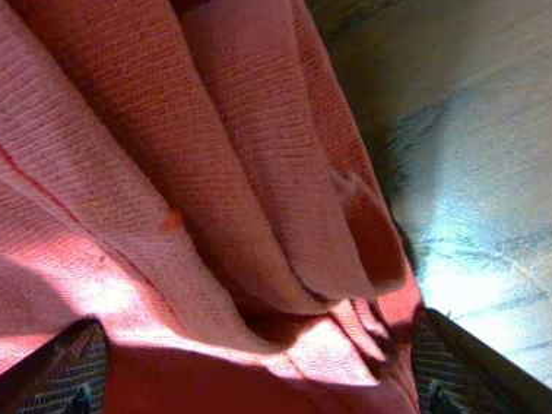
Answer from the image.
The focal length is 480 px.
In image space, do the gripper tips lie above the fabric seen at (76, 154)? no
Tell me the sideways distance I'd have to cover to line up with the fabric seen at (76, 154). 0.9in left
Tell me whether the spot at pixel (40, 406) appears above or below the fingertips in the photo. below
